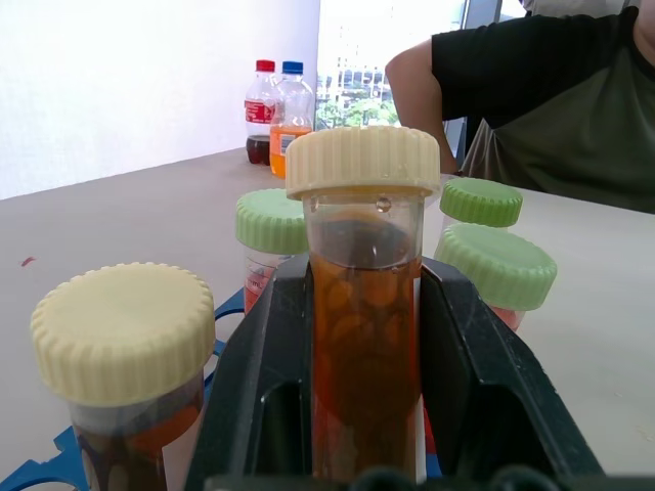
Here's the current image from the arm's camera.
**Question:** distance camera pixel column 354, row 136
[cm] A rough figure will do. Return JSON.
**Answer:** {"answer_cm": 7}

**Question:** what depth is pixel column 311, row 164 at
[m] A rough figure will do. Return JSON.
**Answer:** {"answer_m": 0.08}

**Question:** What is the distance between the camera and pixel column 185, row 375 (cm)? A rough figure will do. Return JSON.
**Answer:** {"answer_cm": 9}

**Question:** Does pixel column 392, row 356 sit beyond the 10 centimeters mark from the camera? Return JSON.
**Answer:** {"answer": false}

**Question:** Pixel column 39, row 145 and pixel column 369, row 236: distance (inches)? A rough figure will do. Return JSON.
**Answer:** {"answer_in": 29}

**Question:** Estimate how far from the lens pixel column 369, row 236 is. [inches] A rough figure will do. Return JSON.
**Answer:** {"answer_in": 3}

